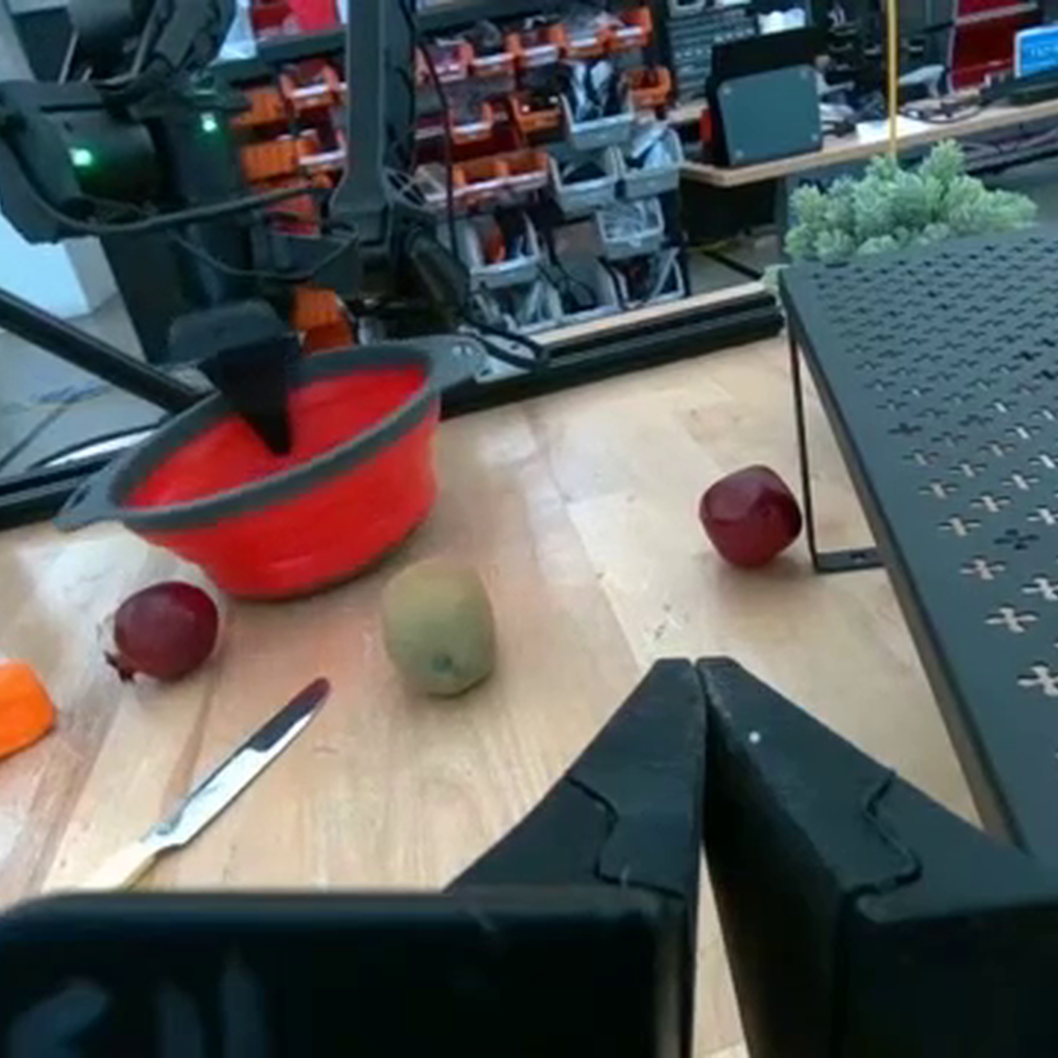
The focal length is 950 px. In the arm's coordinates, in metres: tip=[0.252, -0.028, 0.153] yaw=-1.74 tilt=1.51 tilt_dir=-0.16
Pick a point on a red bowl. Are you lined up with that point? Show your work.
Red bowl: at (289, 518)
Spot straight below the gripper: (721, 862)
Error right in the picture ≈ -0.186 m
Error up in the picture ≈ 0.342 m
Picture right, in the arm's axes = (cos(yaw), sin(yaw)) = (cos(-1.74), sin(-1.74)) = (-0.168, -0.986)
Picture up, in the arm's axes = (-sin(yaw), cos(yaw)) = (0.986, -0.168)
Move = error right × picture right + error up × picture up = -0.186 × (-0.168, -0.986) + 0.342 × (0.986, -0.168) = (0.368, 0.126) m
Goal = tip + move = (0.252, -0.028) + (0.368, 0.126) = (0.620, 0.098) m
Distance to move = √(0.368² + 0.126²) = 0.389 m
Lined up (within 0.02 m)? 0.389 ≥ 0.02, so no
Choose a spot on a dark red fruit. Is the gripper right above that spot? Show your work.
Dark red fruit: at (747, 509)
Spot straight below the gripper: (721, 862)
Error right in the picture ≈ 0.035 m
Error up in the picture ≈ 0.302 m
Picture right, in the arm's axes = (cos(yaw), sin(yaw)) = (cos(-1.74), sin(-1.74)) = (-0.168, -0.986)
Picture up, in the arm's axes = (-sin(yaw), cos(yaw)) = (0.986, -0.168)
Move = error right × picture right + error up × picture up = 0.035 × (-0.168, -0.986) + 0.302 × (0.986, -0.168) = (0.292, -0.085) m
Goal = tip + move = (0.252, -0.028) + (0.292, -0.085) = (0.544, -0.113) m
Distance to move = √(0.292² + (-0.085)²) = 0.304 m
Lined up (within 0.02 m)? 0.304 ≥ 0.02, so no
